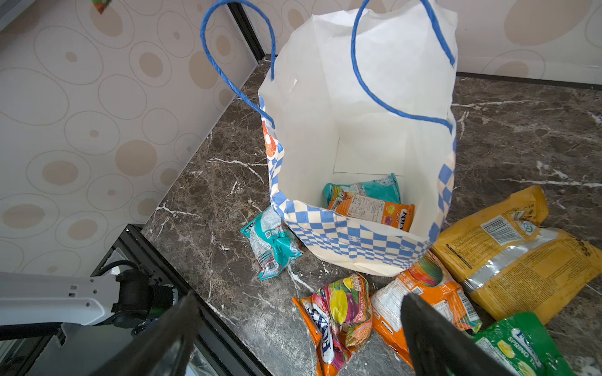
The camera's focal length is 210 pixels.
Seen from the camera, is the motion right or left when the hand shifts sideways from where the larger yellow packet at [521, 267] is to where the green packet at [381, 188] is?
left

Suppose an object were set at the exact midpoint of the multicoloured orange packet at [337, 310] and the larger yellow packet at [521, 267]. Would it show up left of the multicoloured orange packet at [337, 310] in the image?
no

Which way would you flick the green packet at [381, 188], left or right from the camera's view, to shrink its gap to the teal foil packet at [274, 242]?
left

